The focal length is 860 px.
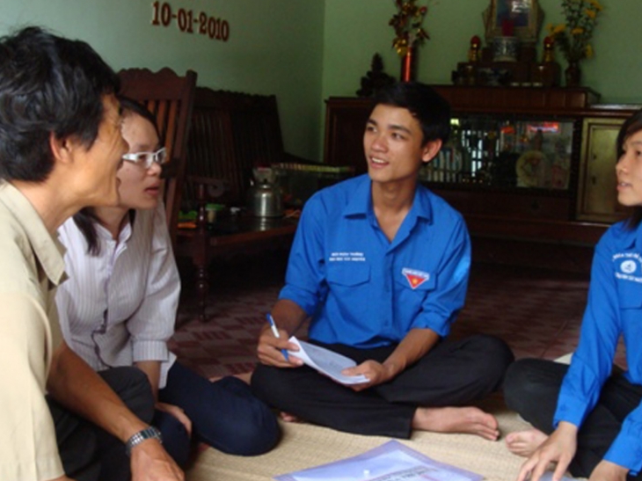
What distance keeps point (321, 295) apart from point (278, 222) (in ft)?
6.15

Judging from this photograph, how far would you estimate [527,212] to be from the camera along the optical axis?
5883mm

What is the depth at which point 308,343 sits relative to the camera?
2.38 m

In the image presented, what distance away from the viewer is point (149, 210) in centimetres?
206

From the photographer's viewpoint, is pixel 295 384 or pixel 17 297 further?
pixel 295 384

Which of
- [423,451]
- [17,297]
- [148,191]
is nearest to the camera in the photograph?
[17,297]

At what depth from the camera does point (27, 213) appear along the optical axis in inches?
46.0

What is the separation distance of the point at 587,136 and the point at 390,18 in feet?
5.92

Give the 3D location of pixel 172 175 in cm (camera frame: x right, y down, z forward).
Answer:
(-60, -26, 347)

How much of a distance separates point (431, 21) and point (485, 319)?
3.02m

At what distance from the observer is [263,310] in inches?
166

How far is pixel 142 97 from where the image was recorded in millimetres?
3800

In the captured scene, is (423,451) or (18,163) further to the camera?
(423,451)

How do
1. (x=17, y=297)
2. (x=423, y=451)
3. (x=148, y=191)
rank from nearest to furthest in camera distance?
(x=17, y=297), (x=148, y=191), (x=423, y=451)

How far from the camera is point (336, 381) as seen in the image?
222 cm

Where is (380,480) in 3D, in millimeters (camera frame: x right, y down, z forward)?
(135, 547, 1940)

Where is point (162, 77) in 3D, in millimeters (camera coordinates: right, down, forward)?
(-686, -702, 3735)

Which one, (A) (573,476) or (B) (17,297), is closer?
(B) (17,297)

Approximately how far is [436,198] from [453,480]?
921 mm

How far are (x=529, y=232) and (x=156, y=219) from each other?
419cm

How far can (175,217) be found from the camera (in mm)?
3653

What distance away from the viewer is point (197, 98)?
4.79 m

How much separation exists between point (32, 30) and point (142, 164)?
62 centimetres
